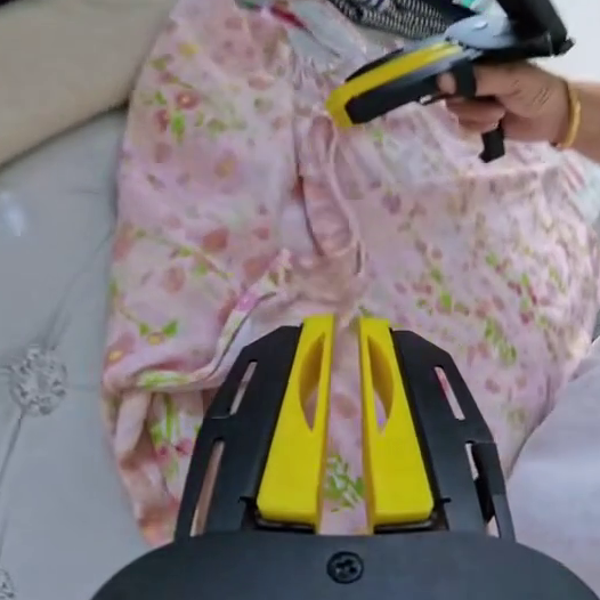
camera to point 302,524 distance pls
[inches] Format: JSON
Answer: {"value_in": 2.3}
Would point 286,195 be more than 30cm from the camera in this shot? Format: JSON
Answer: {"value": false}
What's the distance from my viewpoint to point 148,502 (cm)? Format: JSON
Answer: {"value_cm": 12.6}
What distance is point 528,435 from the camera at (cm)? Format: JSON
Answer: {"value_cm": 24.0}
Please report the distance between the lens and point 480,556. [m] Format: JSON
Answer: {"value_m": 0.039}
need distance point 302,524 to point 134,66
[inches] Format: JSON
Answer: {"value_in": 11.2}
